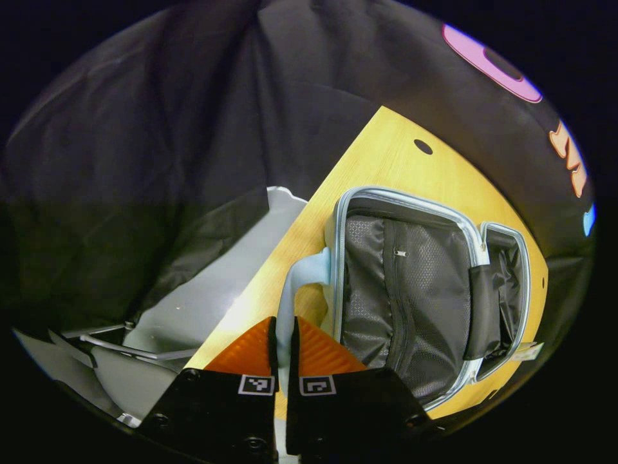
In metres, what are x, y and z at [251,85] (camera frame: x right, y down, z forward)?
(-0.149, -0.480, 0.430)

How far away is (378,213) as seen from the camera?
234mm

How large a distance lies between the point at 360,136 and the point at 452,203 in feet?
0.797

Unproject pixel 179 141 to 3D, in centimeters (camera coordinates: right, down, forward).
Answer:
(-29.6, -24.6, 36.8)

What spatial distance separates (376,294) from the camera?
0.641ft

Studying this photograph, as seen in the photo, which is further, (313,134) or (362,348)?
(313,134)

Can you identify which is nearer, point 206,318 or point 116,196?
point 116,196

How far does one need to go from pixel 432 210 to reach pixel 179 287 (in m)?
0.842

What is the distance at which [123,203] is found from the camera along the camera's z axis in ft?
0.997

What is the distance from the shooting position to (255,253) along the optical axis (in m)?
0.816

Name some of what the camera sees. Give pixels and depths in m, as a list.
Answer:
- open suitcase [409, 303]: 0.195 m

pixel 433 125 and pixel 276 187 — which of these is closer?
pixel 433 125

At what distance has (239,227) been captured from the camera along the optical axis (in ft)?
2.606

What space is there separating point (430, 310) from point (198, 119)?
0.607 meters

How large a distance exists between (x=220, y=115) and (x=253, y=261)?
24.23 inches

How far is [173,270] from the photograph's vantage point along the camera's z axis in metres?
0.641

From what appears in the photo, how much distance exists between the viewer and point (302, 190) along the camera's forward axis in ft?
3.132

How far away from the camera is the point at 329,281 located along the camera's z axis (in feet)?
0.576
